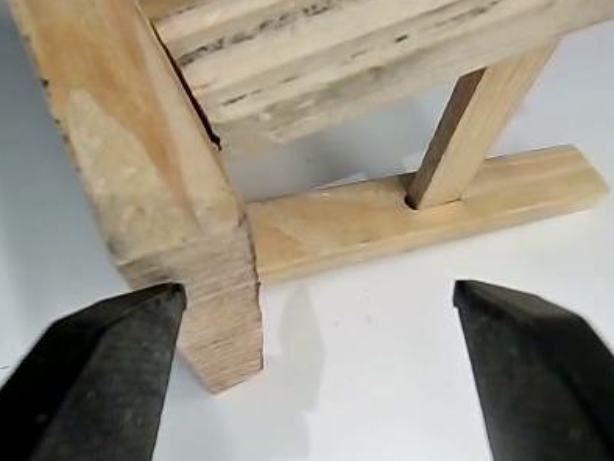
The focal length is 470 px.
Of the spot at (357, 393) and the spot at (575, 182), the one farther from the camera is the spot at (575, 182).
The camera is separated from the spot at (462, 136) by 177 millimeters.
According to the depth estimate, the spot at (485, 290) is 90 millimeters from the camera.
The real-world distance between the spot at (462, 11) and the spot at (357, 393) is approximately 132 millimeters.
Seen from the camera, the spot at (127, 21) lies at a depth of 107 millimeters.
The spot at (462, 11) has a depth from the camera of 111 millimeters.
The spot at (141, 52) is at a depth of 103 millimeters.
